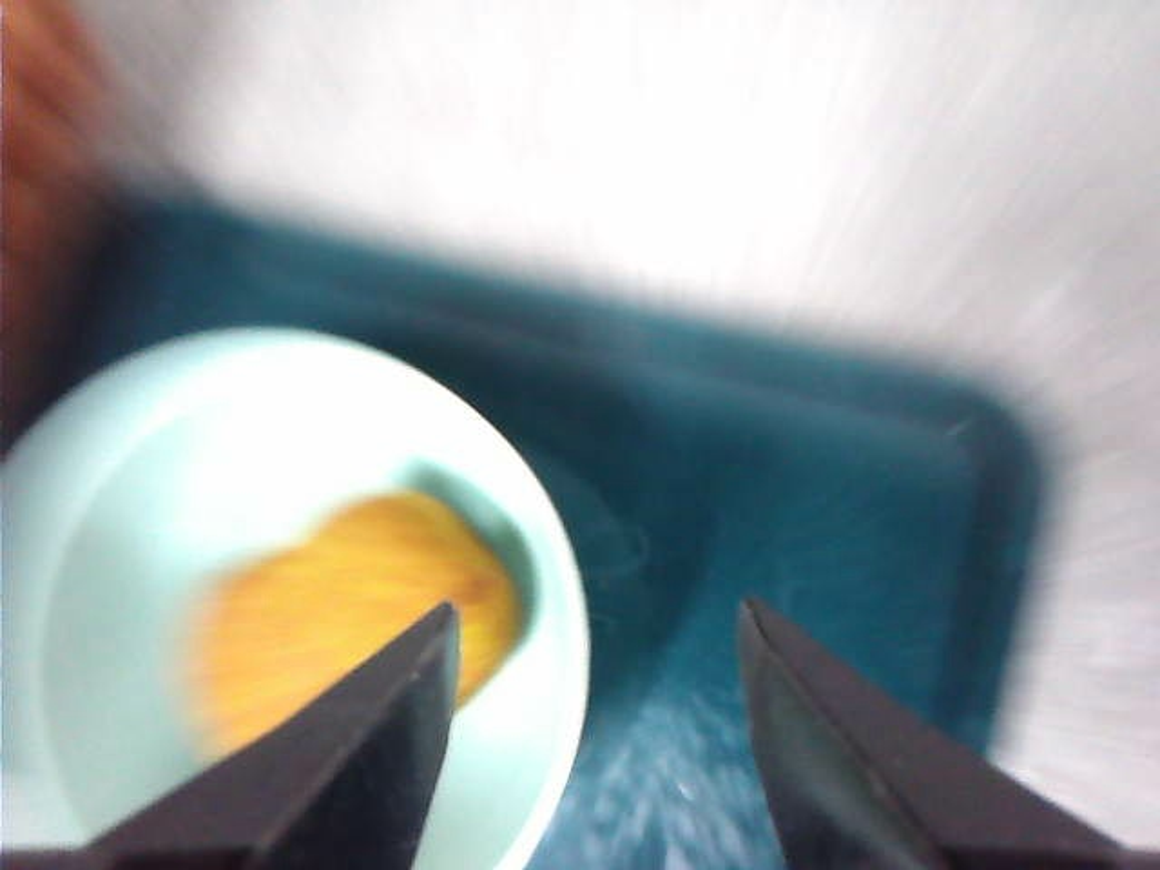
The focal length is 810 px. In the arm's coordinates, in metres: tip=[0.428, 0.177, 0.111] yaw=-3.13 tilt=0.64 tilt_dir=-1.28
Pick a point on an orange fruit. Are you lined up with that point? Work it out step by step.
Orange fruit: pixel (345, 608)
Spot straight below the gripper: (660, 631)
Gap right in the image ≈ -0.059 m
Gap up in the image ≈ 0.005 m
Image right, in the arm's axes = (cos(yaw), sin(yaw)) = (cos(-3.13), sin(-3.13)) = (-1.000, -0.012)
Image up, in the arm's axes = (-sin(yaw), cos(yaw)) = (0.012, -1.000)
Move = gap right × image right + gap up × image up = -0.059 × (-1.000, -0.012) + 0.005 × (0.012, -1.000) = (0.059, -0.004) m
Target = tip + move = (0.428, 0.177) + (0.059, -0.004) = (0.487, 0.173) m
Length of the move = √(0.059² + (-0.004)²) = 0.059 m
Lined up (within 0.02 m)? 0.059 ≥ 0.02, so no
